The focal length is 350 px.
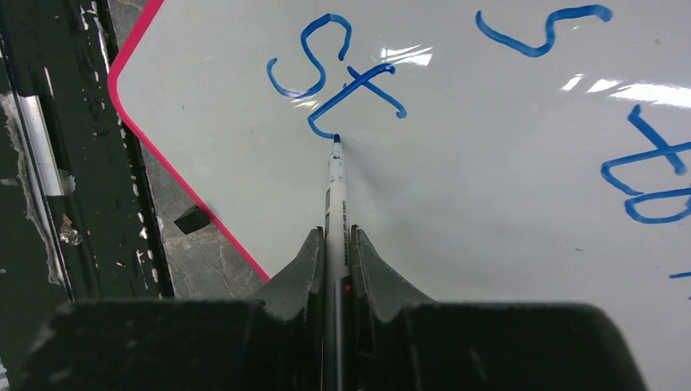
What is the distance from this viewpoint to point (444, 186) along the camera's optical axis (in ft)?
0.568

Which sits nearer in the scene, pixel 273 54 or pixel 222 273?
pixel 273 54

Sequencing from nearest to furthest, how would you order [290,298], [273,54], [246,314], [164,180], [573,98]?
[246,314] → [290,298] → [573,98] → [273,54] → [164,180]

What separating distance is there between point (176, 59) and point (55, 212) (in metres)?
0.155

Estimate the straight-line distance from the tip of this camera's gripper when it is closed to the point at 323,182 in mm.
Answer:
55

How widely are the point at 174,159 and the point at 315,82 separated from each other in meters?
0.119

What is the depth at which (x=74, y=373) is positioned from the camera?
3.0cm

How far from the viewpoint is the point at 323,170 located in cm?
19.4

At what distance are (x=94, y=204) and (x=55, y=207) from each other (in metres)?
0.024

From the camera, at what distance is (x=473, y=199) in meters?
0.171

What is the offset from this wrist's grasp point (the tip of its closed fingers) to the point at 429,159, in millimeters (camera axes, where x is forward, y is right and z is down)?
(19, 43, -35)

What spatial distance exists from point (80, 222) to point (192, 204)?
0.079 m

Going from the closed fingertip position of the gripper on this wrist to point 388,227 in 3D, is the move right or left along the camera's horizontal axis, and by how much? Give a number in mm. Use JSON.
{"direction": "right", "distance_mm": 26}

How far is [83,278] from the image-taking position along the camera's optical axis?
25.9 cm

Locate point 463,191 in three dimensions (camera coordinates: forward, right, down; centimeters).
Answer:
(17.1, 5.8, -0.3)

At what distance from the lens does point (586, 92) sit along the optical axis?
133 mm

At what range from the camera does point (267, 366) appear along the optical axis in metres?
0.047

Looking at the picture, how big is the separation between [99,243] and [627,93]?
32.2cm

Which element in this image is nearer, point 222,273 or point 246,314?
point 246,314

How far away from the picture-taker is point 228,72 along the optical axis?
0.183 m

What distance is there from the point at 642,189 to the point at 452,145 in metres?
0.077

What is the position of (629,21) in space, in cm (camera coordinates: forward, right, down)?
(11.9, 9.7, -6.0)

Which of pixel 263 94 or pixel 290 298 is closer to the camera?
pixel 290 298

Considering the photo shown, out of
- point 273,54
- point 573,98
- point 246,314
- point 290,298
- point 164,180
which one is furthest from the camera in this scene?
point 164,180

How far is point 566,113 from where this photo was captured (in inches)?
5.47

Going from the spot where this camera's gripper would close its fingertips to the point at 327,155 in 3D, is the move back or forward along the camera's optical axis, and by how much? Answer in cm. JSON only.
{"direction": "forward", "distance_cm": 3.9}

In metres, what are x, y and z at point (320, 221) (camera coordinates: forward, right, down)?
(0.213, -0.014, 0.015)
